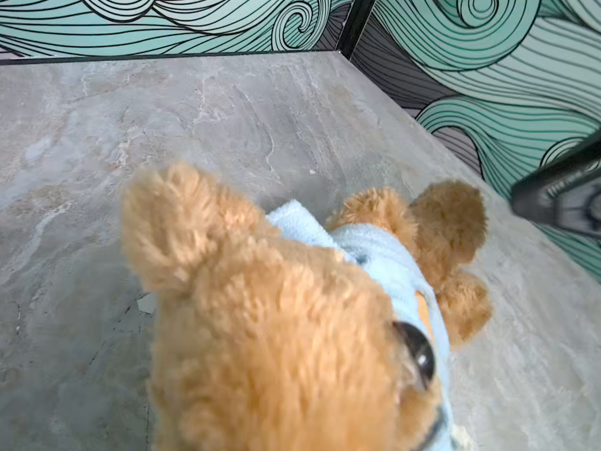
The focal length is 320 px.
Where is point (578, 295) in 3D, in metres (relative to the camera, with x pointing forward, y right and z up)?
(0.467, 0.400, -0.095)

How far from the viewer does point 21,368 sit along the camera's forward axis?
0.201 m

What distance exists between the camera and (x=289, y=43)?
0.665 metres

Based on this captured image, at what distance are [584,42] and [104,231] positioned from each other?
27.41 inches

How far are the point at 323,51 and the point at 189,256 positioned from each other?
773mm

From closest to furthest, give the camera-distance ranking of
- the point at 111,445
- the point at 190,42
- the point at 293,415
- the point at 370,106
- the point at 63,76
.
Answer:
the point at 293,415
the point at 111,445
the point at 63,76
the point at 190,42
the point at 370,106

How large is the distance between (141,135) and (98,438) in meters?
0.275

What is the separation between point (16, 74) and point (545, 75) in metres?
0.743

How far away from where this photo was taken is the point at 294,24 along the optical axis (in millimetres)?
646

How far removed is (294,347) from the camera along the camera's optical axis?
6.4 cm

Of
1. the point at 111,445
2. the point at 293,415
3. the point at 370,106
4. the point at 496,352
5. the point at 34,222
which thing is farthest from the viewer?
the point at 370,106

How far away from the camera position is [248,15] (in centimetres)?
56.6

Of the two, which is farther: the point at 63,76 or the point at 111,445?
the point at 63,76

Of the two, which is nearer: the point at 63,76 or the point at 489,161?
the point at 63,76

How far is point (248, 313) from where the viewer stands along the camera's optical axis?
2.63 inches

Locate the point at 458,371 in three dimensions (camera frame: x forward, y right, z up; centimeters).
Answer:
(31.4, 15.4, -13.3)

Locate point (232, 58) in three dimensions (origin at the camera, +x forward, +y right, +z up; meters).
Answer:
(0.530, -0.110, 0.251)

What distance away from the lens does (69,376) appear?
0.677 feet

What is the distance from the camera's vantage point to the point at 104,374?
0.702ft

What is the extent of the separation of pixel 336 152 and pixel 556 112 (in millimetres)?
395

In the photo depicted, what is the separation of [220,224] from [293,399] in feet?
0.154

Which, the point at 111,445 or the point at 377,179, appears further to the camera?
the point at 377,179

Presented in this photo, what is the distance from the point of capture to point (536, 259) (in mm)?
485
